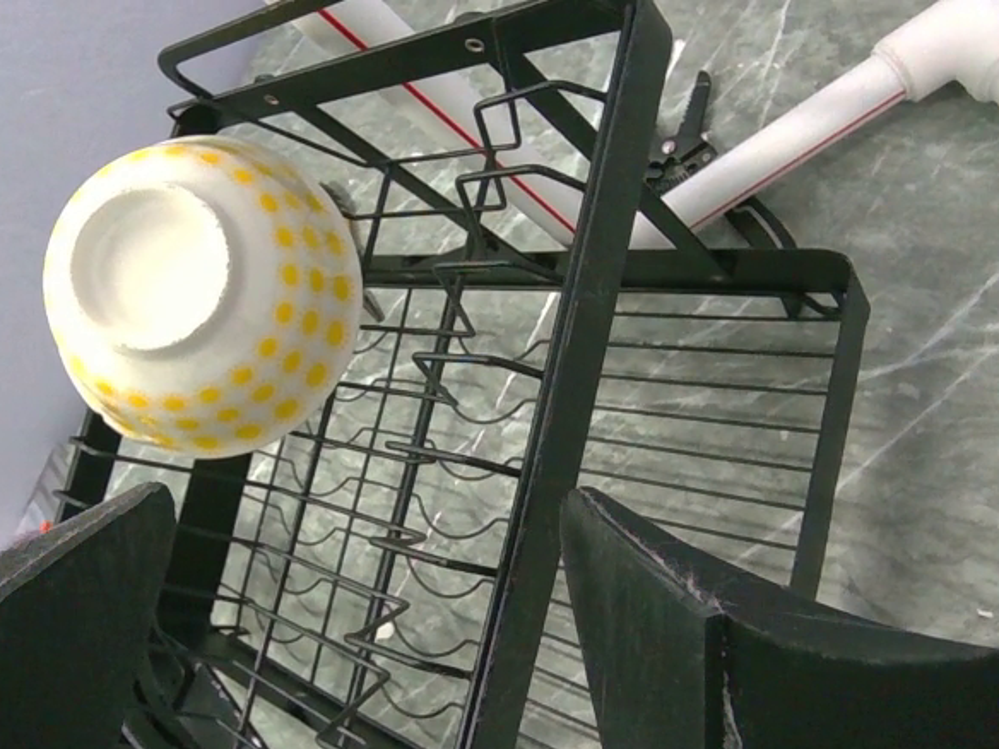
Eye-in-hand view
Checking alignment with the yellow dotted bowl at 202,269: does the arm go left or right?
Left
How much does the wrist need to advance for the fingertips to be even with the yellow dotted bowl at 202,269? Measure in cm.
10 cm
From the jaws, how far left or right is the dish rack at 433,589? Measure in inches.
1 in to the right
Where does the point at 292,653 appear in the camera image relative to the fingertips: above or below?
Below
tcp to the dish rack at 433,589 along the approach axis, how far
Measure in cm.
13 cm
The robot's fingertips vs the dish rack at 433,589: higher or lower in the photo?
Higher
